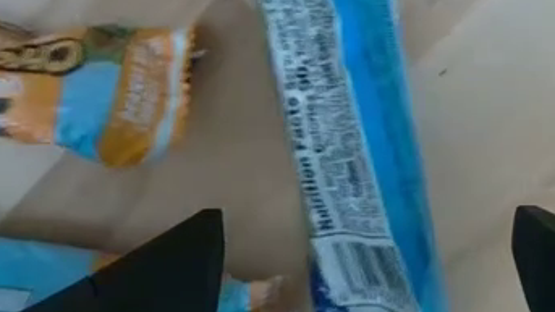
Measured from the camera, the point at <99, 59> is 4 inches away.
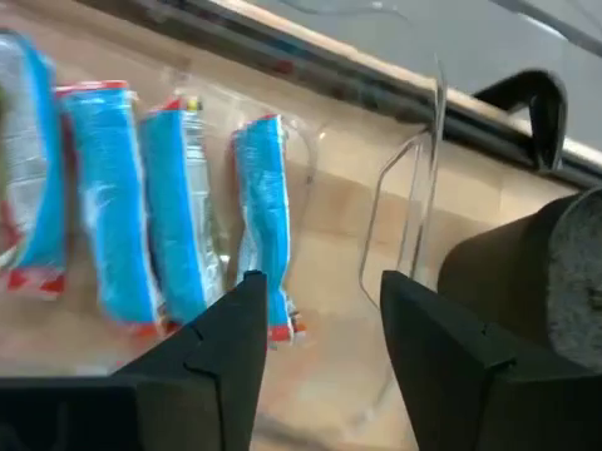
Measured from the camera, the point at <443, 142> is 12 inches away.
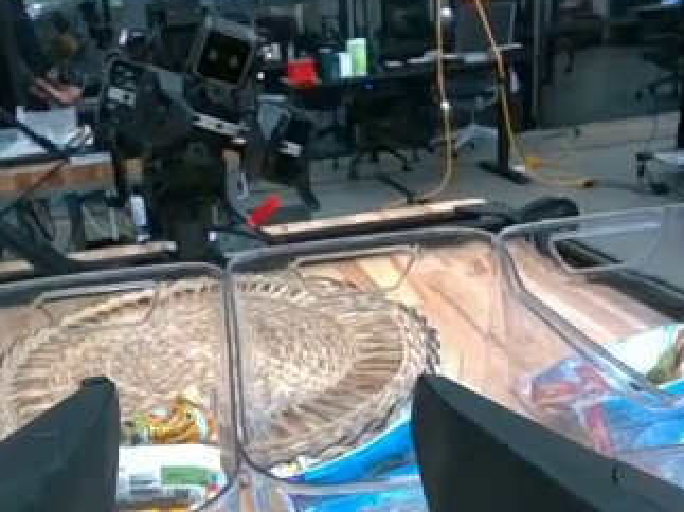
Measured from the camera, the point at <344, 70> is 151 inches away.
